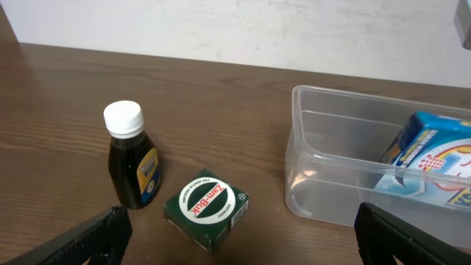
Operator check: the bottle left or right of TCP?
A) right B) left
B) left
Operator check: the container at (349, 124) left or right of TCP?
A) right B) left
A) right
Operator check: the green Zam-Buk box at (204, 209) left or right of TCP?
A) right B) left
B) left
Operator check: the white cap left or right of TCP?
A) right B) left
B) left
What forward advance puts the fingertips level with the white cap?
A) 0.117 m B) 0.062 m
A) 0.117 m
How deep is the green Zam-Buk box relative to the fingertips, in the gripper's pointing direction?
A) 0.104 m B) 0.070 m
A) 0.104 m
